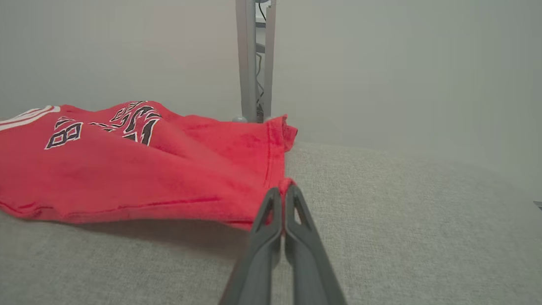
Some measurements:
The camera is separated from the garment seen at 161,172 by eighteen centimetres.
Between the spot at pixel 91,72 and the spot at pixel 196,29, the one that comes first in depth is the spot at pixel 196,29.
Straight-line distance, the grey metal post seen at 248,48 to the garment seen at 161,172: forty centimetres.
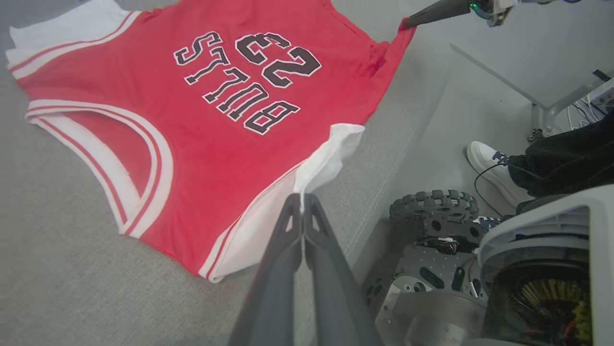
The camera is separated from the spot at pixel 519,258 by twenty-three centimetres.
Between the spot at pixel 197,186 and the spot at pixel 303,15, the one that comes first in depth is the spot at pixel 197,186.
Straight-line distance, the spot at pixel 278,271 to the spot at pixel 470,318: thirty-seven centimetres.
